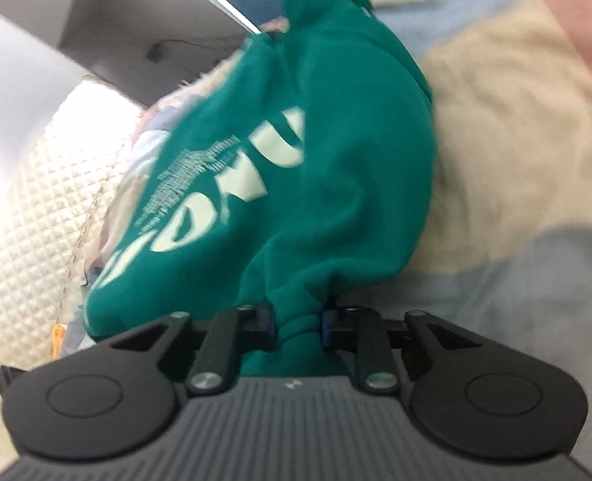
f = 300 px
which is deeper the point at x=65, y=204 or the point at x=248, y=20 the point at x=248, y=20
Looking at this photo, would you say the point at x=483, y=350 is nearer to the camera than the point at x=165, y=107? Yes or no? yes
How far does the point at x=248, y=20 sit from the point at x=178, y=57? 0.477 meters
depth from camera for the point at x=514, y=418 0.040 meters
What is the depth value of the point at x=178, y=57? 1.436 meters
